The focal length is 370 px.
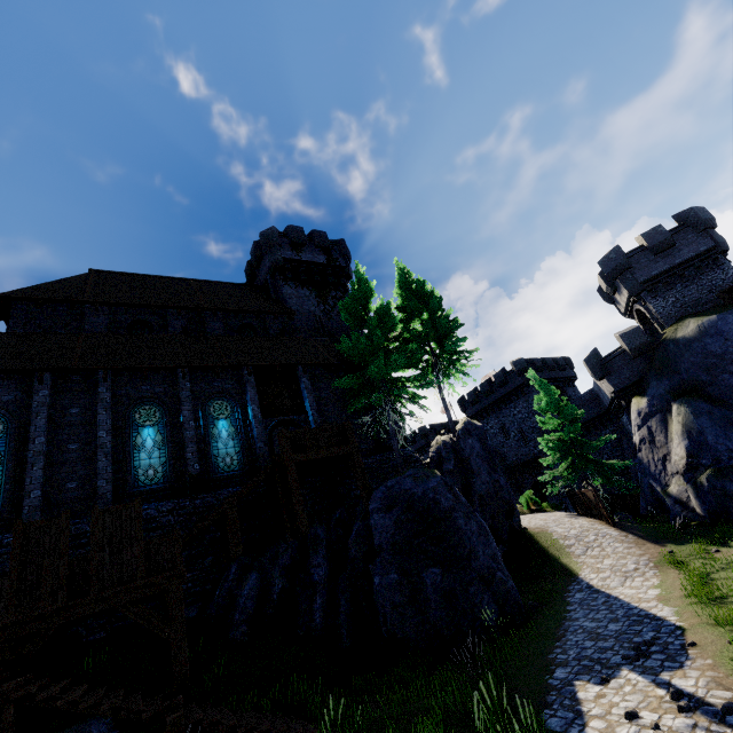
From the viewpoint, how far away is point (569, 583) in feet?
51.1

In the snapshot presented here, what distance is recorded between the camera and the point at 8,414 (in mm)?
13664

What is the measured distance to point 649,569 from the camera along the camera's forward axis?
45.5 ft

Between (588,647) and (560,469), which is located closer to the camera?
(588,647)

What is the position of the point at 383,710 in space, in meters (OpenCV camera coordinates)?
(0.44, 9.20, 9.80)

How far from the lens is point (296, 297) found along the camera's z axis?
91.2 feet

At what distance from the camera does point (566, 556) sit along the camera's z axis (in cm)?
1781

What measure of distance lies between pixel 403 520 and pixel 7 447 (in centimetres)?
1470

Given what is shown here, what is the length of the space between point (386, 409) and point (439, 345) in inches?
307

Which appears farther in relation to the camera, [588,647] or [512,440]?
[512,440]

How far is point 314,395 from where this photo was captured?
2033 centimetres

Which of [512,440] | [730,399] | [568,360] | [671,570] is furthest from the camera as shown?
[568,360]

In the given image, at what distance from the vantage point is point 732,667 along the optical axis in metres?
7.11

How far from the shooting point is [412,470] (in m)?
15.1

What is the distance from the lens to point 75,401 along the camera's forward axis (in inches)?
586

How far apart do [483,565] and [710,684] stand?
7487 mm

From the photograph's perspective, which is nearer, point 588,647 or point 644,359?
point 588,647

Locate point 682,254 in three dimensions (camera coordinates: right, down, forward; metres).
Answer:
(21.67, -7.67, 25.17)

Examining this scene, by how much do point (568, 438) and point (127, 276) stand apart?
1298 inches

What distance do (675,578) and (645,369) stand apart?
1673 cm

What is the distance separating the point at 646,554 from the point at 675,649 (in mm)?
8230

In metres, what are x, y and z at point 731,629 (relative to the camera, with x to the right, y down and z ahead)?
(8.28, 5.97, 8.32)

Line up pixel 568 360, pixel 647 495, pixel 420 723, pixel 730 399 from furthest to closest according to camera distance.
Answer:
1. pixel 568 360
2. pixel 647 495
3. pixel 730 399
4. pixel 420 723
